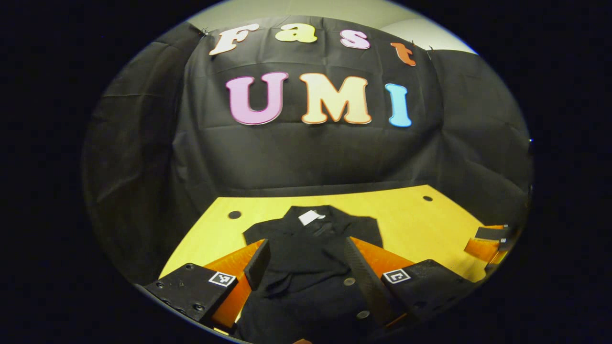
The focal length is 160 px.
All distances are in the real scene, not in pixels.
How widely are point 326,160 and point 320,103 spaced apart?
1.025 ft

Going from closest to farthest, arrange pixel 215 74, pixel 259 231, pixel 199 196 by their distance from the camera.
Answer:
pixel 259 231 → pixel 215 74 → pixel 199 196

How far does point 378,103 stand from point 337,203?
0.589 m

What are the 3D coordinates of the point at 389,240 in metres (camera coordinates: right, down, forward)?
(0.238, 0.214, 0.343)

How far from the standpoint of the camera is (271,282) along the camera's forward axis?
0.229 metres

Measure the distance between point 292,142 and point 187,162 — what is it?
60.7cm

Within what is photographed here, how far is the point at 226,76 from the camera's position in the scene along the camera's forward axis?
0.542 m

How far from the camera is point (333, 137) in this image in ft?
2.242

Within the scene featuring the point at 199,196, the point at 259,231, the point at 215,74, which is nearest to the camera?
the point at 259,231

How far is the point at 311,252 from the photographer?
12.45 inches

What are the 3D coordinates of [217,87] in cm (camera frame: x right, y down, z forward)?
(-45.8, -50.5, 56.1)

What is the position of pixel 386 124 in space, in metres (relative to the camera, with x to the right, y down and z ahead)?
(0.409, -0.285, 0.658)

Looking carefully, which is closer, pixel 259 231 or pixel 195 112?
pixel 259 231

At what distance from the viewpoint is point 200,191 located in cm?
73.2

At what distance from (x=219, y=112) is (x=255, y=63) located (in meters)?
0.335

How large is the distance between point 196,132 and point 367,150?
91.5 centimetres

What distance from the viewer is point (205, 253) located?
27.8cm

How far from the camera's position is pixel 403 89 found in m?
0.575

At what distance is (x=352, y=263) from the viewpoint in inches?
4.14

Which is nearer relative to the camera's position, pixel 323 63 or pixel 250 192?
pixel 323 63

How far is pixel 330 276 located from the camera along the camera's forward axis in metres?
0.244

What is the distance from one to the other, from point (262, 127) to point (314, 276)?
2.189 ft

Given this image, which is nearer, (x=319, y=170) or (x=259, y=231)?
(x=259, y=231)
